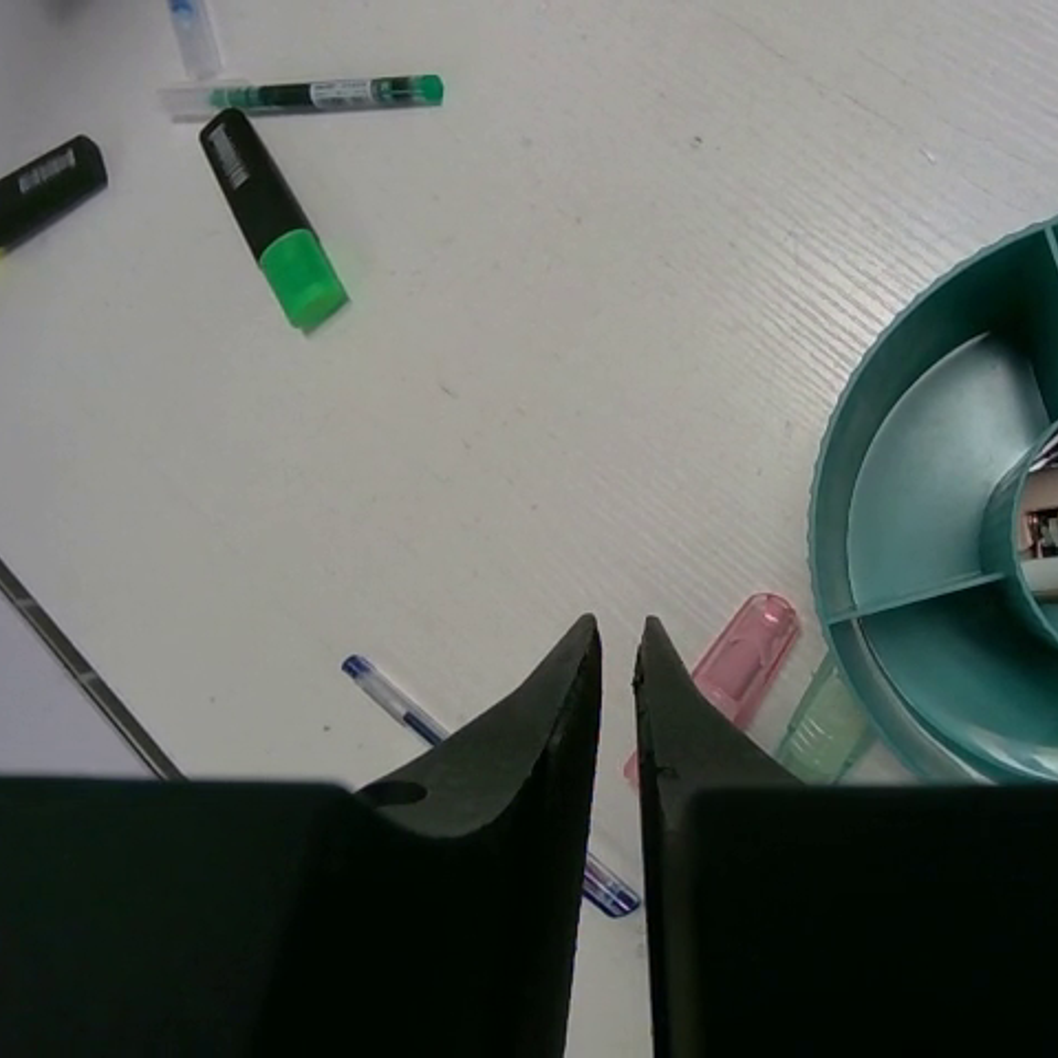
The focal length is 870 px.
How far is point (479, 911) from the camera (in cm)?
6.0
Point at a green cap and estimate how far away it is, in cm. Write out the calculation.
Position in the image: (298, 274)
Opposite edges: (281, 239), (325, 321)
Apparent size = √((325 - 281)² + (321 - 239)²) = 93 px
Real size ≈ 3.7 cm
Distance from the camera = focal length × real size / apparent size = 870 × 3.7 / 93 = 34.6 cm
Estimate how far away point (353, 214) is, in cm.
36.2
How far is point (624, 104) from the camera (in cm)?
32.7
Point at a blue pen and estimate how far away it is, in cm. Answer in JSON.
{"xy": [602, 887], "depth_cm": 31.5}
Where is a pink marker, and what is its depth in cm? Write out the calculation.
Position in the image: (735, 673)
Opposite edges: (718, 639), (777, 672)
Apparent size = √((777 - 718)² + (672 - 639)²) = 68 px
Real size ≈ 2.3 cm
Distance from the camera = focal length × real size / apparent size = 870 × 2.3 / 68 = 29.4 cm
